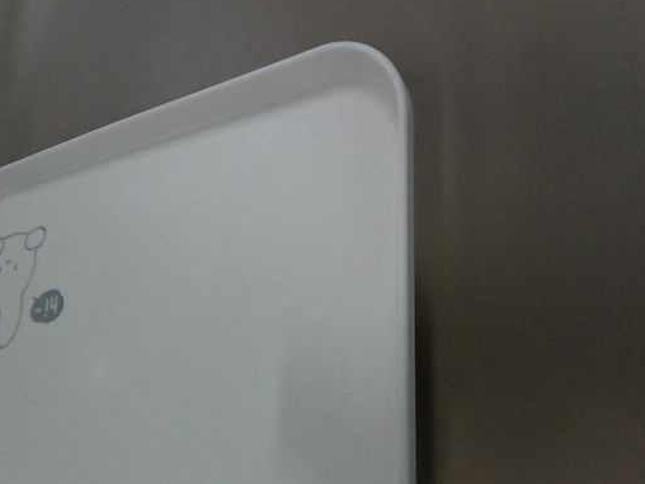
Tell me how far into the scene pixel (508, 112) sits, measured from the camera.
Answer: 264 mm
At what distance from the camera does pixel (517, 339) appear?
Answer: 241 mm
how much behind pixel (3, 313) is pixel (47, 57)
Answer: 163 mm
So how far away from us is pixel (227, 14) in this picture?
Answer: 396 mm
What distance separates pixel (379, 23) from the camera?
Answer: 320 mm
